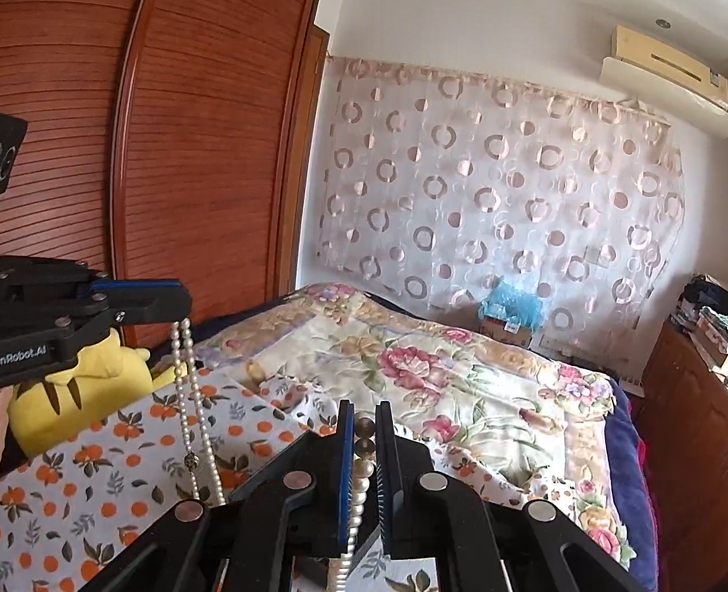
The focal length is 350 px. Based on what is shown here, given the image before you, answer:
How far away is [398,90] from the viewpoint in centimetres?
189.6

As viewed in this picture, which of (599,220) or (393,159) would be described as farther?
(393,159)

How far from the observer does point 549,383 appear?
3.769 ft

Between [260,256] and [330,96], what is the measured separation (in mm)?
1395

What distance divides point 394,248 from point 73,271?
2098 millimetres

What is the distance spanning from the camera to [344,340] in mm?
1286

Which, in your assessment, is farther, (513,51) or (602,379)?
(513,51)

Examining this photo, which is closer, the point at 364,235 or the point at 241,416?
the point at 241,416

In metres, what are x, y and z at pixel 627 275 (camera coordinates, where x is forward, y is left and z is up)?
(1.561, -1.483, 0.155)

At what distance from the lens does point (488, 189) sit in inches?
72.80

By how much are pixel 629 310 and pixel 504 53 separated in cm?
166.2

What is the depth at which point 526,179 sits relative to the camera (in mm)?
1739

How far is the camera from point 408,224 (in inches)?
82.89

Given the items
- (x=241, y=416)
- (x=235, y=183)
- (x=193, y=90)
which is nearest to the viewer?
(x=241, y=416)

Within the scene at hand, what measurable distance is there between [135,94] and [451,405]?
49.41 inches

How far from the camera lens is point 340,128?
2.12 m

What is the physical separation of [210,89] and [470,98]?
1.47 m

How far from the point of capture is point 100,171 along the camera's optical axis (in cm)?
67.7

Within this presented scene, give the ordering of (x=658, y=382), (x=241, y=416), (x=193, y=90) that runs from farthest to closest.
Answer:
(x=658, y=382)
(x=193, y=90)
(x=241, y=416)

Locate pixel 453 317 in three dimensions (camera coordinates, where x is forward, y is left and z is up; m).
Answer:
(2.129, -0.555, -0.129)

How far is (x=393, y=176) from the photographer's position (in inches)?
81.26

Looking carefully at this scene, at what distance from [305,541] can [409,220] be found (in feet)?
6.95

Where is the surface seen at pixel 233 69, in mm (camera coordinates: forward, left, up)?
(907, 418, 746)
